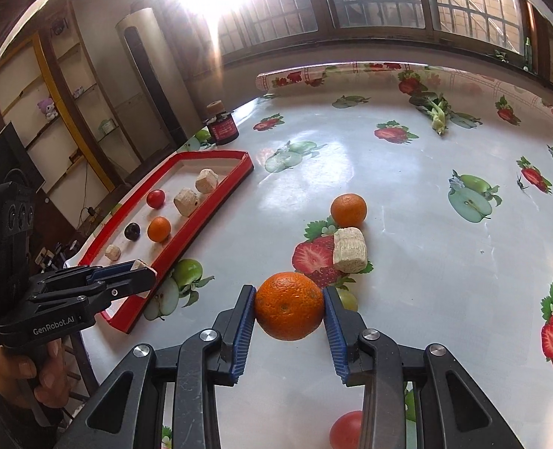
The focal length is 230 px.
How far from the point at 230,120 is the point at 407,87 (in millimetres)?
431

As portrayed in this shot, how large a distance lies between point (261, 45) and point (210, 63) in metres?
0.59

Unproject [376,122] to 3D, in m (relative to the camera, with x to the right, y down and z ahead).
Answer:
(0.179, -0.188, 0.360)

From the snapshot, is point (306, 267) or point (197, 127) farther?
point (197, 127)

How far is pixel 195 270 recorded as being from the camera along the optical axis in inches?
9.47

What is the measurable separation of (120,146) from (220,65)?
1.11 meters

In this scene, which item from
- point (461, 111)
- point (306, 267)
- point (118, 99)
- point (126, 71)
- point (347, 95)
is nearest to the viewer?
point (306, 267)

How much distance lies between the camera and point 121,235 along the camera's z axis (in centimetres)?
34.2

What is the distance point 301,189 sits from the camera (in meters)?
0.28

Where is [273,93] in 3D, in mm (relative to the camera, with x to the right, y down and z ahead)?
(-13, -371, 575)

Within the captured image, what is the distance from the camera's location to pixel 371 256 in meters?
0.19

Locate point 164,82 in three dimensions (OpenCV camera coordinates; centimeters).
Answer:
(-94.3, -118.8, 147.7)

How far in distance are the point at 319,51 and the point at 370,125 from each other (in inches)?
44.34

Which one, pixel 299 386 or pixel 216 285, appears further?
pixel 216 285

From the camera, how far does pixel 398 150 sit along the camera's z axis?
0.29m

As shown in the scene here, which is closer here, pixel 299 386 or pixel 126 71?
pixel 299 386

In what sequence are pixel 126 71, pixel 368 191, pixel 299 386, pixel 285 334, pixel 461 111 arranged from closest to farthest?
1. pixel 285 334
2. pixel 299 386
3. pixel 368 191
4. pixel 461 111
5. pixel 126 71

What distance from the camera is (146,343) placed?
0.625ft

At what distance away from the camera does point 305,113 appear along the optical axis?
46.0 cm

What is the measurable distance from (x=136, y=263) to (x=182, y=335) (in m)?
0.08

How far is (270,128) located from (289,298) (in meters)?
0.42

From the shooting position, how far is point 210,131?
17.46 inches

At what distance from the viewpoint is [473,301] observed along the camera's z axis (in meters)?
0.13
